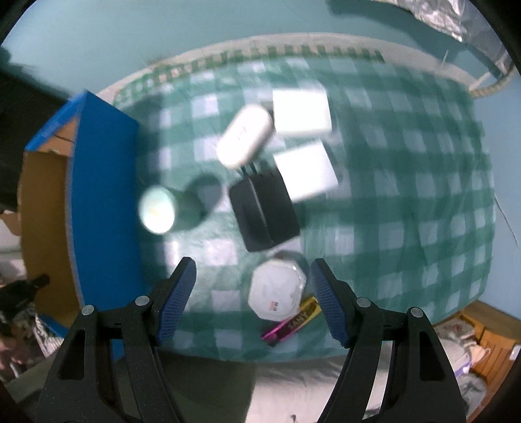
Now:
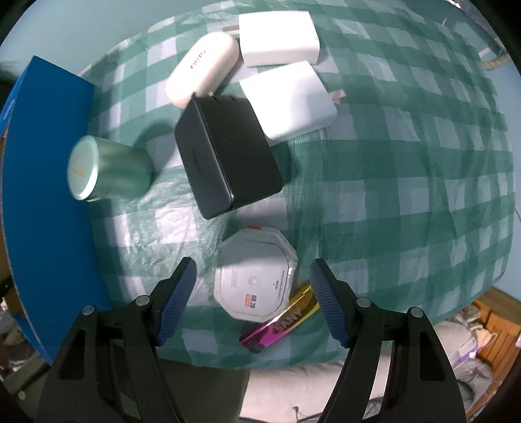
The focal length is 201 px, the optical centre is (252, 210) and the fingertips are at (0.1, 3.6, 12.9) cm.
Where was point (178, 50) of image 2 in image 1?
[220, 111]
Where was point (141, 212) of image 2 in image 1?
[192, 241]
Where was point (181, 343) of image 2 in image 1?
[212, 341]
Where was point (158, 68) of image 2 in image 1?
[203, 124]
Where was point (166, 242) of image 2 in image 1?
[212, 264]
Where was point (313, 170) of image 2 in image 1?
[319, 219]
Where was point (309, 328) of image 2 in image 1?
[312, 327]
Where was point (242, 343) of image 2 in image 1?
[263, 338]
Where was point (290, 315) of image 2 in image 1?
[299, 317]
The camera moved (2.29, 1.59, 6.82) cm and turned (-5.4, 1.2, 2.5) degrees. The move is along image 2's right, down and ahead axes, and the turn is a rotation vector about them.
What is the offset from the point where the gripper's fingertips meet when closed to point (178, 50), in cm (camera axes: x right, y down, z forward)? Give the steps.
Same point in image 1: (220, 111)
Lens distortion: too large to triangulate
Depth by eye ≈ 14.1 cm
Right of the camera ≈ -7.2 cm
Down from the camera ≈ -15.7 cm
Offset = (right, down, depth) - fingertips = (-7.2, -15.7, 14.1) - (0.1, 3.6, 12.9) = (-7.3, -19.3, 1.2) cm
If I closed now, would that point be between the fingertips? no
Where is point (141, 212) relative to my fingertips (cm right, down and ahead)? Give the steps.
Same point in image 1: (192, 241)
Lens distortion: too large to triangulate
Depth by eye ≈ 15.5 cm
Right of the camera ≈ -9.5 cm
Down from the camera ≈ 0.2 cm
Offset = (right, down, depth) - fingertips = (-9.5, 0.2, 15.5) - (0.1, 3.6, 12.9) = (-9.6, -3.4, 2.6) cm
If I closed now, would that point be between the fingertips? no
